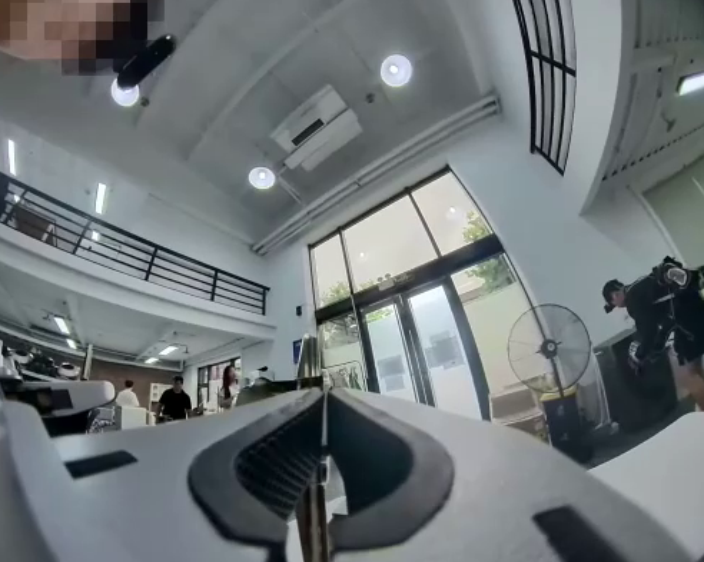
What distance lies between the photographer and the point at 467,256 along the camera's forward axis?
3.283m

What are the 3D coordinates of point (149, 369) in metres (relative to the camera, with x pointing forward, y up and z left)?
(5.463, -3.285, 7.243)

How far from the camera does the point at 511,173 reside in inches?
118.12

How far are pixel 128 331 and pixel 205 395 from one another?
11.291ft

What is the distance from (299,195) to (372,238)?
82.20 inches

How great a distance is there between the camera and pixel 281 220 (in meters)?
5.777

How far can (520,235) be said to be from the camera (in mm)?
2734

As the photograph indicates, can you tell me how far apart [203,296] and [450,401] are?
15.750 feet

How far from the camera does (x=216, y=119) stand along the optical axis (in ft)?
11.150

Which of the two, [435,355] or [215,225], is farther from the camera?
[215,225]

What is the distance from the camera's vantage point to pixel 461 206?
3.652 meters

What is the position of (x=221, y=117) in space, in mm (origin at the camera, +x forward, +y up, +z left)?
(3404, 3521, 2684)

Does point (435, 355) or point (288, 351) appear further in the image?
point (288, 351)

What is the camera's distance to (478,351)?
110.92 inches

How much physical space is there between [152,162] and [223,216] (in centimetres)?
225.8

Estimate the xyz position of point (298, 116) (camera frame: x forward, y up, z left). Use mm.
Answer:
(3327, 3064, 918)

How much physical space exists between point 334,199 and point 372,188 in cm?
88.1

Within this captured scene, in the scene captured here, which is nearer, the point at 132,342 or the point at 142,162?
the point at 142,162

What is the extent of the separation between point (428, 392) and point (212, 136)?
6.643m

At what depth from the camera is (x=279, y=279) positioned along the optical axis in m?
5.281

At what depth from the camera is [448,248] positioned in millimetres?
3553
